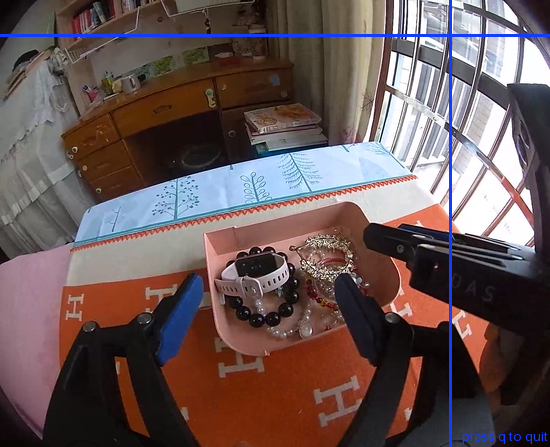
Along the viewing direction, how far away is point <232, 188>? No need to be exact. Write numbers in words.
thirty-three centimetres
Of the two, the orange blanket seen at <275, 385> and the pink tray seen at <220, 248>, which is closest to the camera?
the orange blanket
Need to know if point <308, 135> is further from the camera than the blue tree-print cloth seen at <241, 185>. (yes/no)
yes
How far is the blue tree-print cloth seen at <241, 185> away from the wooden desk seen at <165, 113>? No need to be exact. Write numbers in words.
seventy-one centimetres
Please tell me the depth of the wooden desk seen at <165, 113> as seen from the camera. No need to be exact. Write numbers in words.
seventy-six centimetres
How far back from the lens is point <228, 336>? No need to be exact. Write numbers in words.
sixteen centimetres
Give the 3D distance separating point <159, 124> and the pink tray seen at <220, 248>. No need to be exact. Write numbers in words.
eighty-three centimetres
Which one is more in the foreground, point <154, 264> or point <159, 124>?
point <154, 264>
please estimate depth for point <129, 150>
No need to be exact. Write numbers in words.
eighty-three centimetres
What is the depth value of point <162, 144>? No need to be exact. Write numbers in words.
one hundred eight centimetres
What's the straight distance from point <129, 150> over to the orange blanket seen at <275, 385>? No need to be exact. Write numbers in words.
one hundred eight centimetres
